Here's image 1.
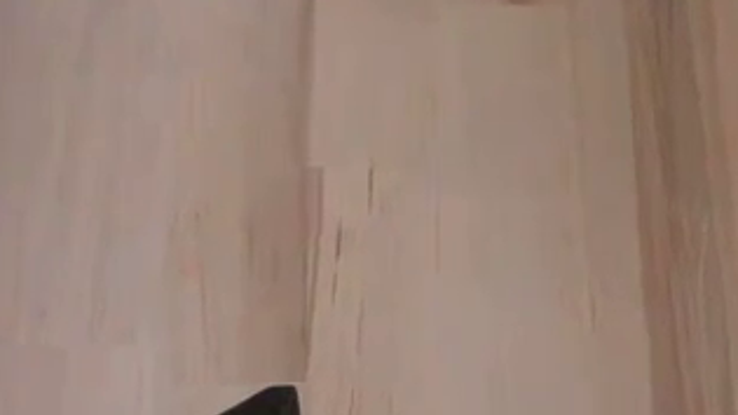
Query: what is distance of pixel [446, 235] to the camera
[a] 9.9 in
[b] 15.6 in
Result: a
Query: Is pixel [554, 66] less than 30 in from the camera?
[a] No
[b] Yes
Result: b
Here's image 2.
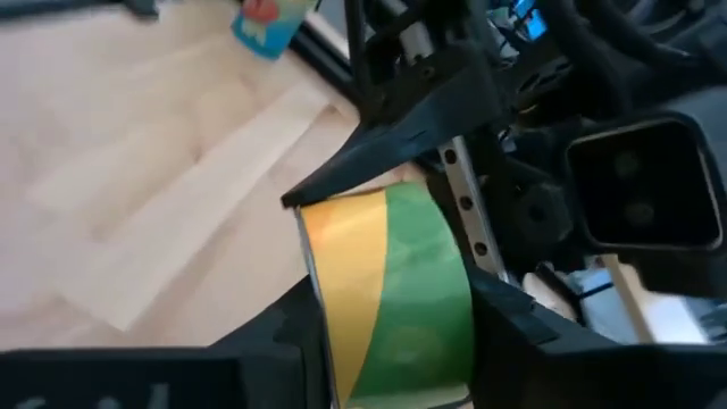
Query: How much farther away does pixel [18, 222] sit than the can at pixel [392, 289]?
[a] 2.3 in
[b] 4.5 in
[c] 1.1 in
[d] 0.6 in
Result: b
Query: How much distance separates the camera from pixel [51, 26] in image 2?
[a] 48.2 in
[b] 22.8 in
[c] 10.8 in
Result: c
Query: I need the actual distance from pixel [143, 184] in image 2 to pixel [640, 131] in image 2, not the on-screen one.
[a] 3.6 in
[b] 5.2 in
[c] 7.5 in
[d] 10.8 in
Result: d
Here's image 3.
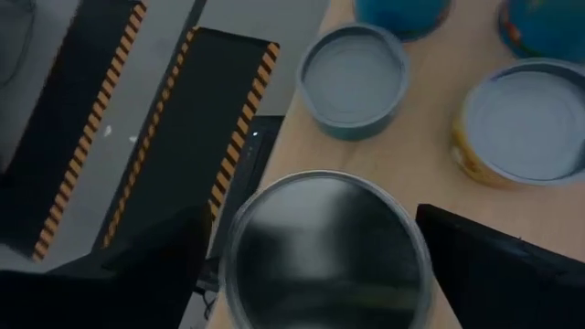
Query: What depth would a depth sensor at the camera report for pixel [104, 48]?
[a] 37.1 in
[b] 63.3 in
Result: b
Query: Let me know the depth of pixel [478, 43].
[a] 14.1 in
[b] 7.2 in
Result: b
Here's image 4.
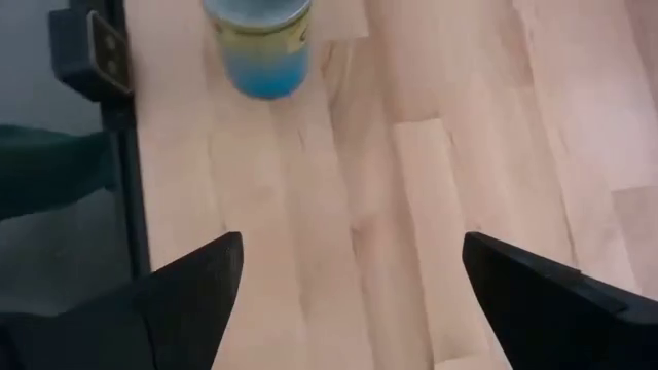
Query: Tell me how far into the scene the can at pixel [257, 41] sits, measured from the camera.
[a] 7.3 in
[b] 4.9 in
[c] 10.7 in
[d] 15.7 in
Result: a
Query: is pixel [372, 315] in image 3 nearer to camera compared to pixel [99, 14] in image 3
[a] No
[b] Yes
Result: b
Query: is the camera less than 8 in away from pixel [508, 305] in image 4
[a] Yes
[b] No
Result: a
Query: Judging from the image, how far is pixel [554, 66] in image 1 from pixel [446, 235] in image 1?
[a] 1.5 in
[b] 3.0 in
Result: b
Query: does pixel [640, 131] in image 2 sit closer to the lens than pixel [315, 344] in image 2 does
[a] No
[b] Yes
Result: a
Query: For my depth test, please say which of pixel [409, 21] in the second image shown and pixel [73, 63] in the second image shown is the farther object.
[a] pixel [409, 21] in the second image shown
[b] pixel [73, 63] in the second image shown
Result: b
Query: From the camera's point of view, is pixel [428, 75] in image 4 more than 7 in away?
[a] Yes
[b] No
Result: a
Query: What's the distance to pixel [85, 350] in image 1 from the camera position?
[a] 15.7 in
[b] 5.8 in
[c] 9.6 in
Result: c
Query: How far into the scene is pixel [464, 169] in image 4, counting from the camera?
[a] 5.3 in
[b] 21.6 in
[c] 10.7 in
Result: c
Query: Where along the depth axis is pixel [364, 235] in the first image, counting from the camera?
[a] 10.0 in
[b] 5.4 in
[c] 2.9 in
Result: a
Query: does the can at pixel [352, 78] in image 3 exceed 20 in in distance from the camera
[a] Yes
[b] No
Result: b
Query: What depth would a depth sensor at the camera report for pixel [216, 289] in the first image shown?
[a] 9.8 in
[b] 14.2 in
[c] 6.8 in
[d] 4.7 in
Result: a
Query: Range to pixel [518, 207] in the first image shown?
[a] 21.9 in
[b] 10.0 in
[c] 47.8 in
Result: b
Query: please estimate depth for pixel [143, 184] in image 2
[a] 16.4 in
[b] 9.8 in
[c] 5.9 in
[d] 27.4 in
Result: b
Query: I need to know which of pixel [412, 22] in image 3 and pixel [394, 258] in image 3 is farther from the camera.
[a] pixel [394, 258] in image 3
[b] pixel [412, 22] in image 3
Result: b
